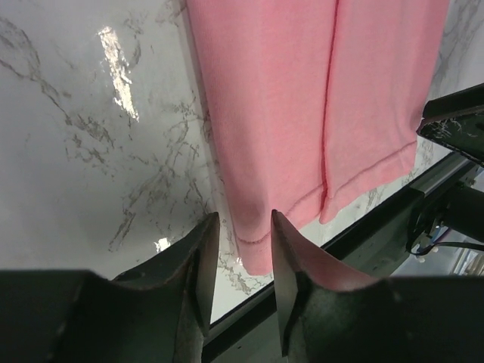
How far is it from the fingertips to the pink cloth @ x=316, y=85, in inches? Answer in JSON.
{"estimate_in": 3.1}
